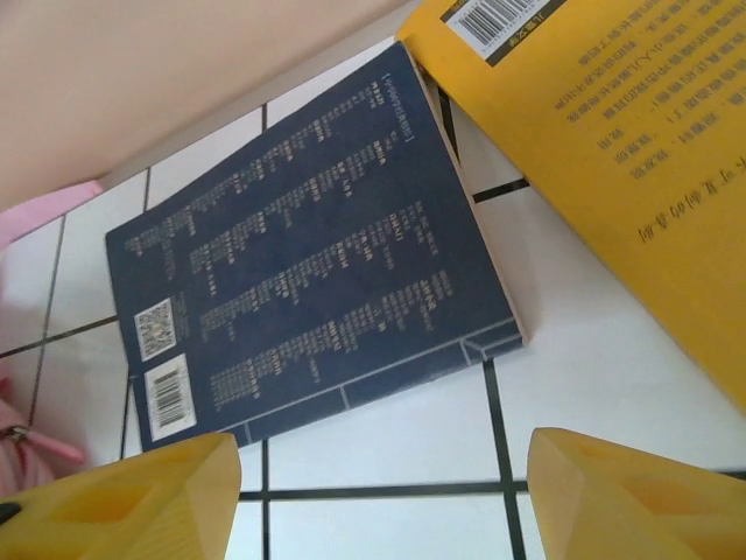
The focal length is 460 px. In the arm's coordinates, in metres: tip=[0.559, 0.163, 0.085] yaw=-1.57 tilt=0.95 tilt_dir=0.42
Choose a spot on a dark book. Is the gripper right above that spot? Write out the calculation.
Dark book: at (311, 280)
Where the gripper would land: (488, 456)
Offset right in the image ≈ -0.059 m
Offset up in the image ≈ 0.067 m
Image right, in the arm's axes = (cos(yaw), sin(yaw)) = (cos(-1.57), sin(-1.57)) = (0.001, -1.000)
Image up, in the arm's axes = (-sin(yaw), cos(yaw)) = (1.000, 0.001)
Move = offset right × image right + offset up × image up = -0.059 × (0.001, -1.000) + 0.067 × (1.000, 0.001) = (0.067, 0.059) m
New position = tip + move = (0.559, 0.163) + (0.067, 0.059) = (0.626, 0.222) m
Length of the move = √(0.067² + 0.059²) = 0.089 m
Lined up (within 0.02 m)? 0.089 ≥ 0.02, so no
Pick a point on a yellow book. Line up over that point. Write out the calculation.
Yellow book: at (612, 99)
Where the gripper would land: (488, 456)
Offset right in the image ≈ 0.057 m
Offset up in the image ≈ 0.103 m
Image right, in the arm's axes = (cos(yaw), sin(yaw)) = (cos(-1.57), sin(-1.57)) = (0.001, -1.000)
Image up, in the arm's axes = (-sin(yaw), cos(yaw)) = (1.000, 0.001)
Move = offset right × image right + offset up × image up = 0.057 × (0.001, -1.000) + 0.103 × (1.000, 0.001) = (0.103, -0.057) m
New position = tip + move = (0.559, 0.163) + (0.103, -0.057) = (0.662, 0.106) m
Length of the move = √(0.103² + (-0.057)²) = 0.118 m
Lined up already (within 0.02 m)? 0.118 ≥ 0.02, so no
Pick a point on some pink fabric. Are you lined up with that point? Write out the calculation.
Pink fabric: at (27, 216)
Where the gripper would land: (488, 456)
Offset right in the image ≈ -0.353 m
Offset up in the image ≈ 0.186 m
Image right, in the arm's axes = (cos(yaw), sin(yaw)) = (cos(-1.57), sin(-1.57)) = (0.001, -1.000)
Image up, in the arm's axes = (-sin(yaw), cos(yaw)) = (1.000, 0.001)
Move = offset right × image right + offset up × image up = -0.353 × (0.001, -1.000) + 0.186 × (1.000, 0.001) = (0.186, 0.353) m
New position = tip + move = (0.559, 0.163) + (0.186, 0.353) = (0.745, 0.516) m
Length of the move = √(0.186² + 0.353²) = 0.399 m
Lined up (within 0.02 m)? 0.399 ≥ 0.02, so no
